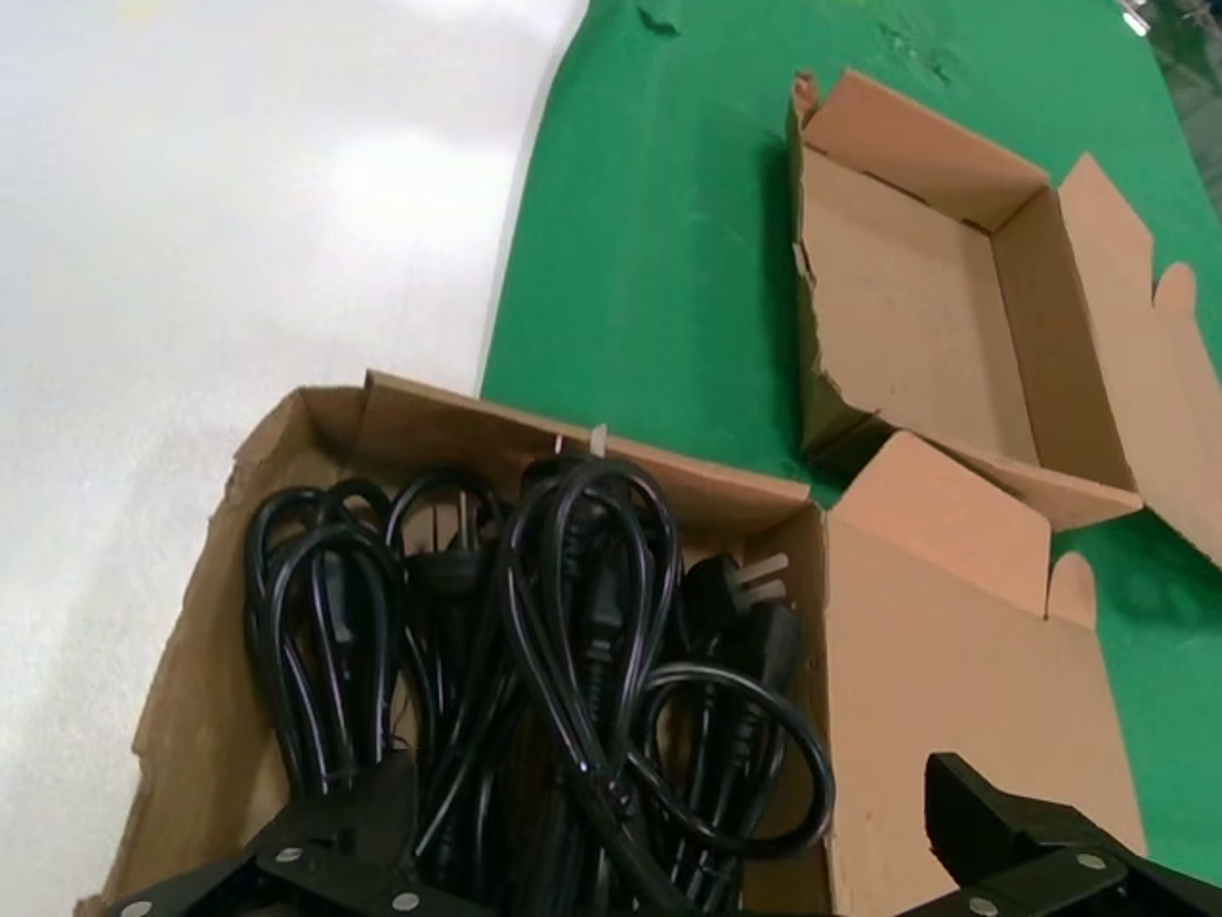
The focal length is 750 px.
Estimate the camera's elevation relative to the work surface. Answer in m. around 0.284 m
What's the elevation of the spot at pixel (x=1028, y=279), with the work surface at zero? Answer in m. around 0.020 m
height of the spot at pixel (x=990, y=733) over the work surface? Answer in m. around 0.026 m
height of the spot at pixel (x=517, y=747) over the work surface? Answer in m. around 0.019 m
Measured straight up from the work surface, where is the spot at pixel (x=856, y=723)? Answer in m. around 0.049 m
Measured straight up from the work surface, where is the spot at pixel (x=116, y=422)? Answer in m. around 0.000 m
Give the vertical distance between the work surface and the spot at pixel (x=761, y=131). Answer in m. around 0.000 m
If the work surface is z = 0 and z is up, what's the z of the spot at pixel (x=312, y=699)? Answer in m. around 0.029 m
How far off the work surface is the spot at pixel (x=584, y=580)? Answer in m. around 0.062 m
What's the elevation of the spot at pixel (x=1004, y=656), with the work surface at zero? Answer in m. around 0.021 m
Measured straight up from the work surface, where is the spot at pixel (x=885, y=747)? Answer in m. around 0.044 m
